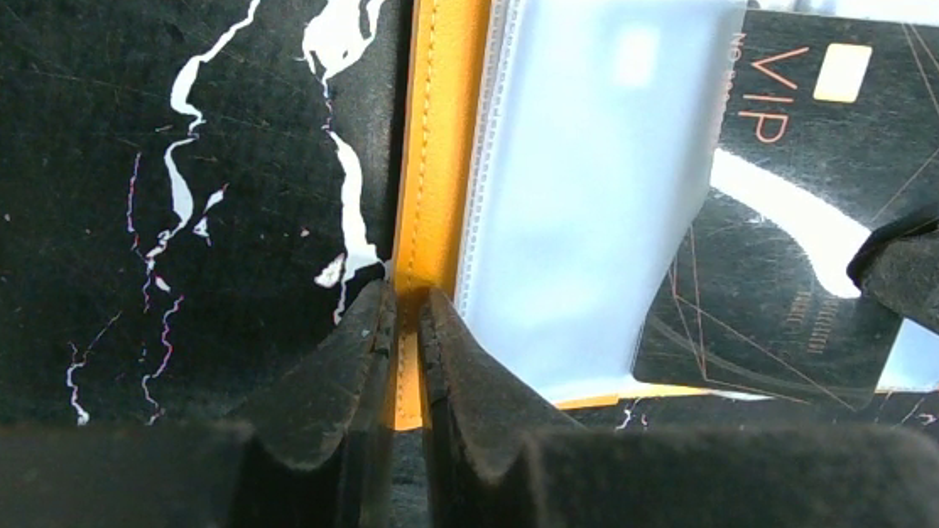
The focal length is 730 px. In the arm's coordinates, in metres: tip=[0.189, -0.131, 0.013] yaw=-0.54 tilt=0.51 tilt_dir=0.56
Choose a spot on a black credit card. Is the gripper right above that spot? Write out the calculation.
Black credit card: pixel (855, 93)
Spot straight below the gripper: (403, 296)
Offset right in the picture: about 0.088 m
Offset up in the picture: about 0.041 m
Picture right, in the arm's axes = (cos(yaw), sin(yaw)) = (cos(-0.54), sin(-0.54)) = (0.858, -0.514)
Picture up, in the arm's axes = (-sin(yaw), cos(yaw)) = (0.514, 0.858)
Move = offset right * picture right + offset up * picture up = 0.088 * (0.858, -0.514) + 0.041 * (0.514, 0.858) = (0.097, -0.010) m
Target = tip + move = (0.189, -0.131) + (0.097, -0.010) = (0.286, -0.141) m
Length of the move = sqrt(0.097^2 + (-0.010)^2) = 0.098 m
Lined up (within 0.02 m)? 0.098 >= 0.02, so no
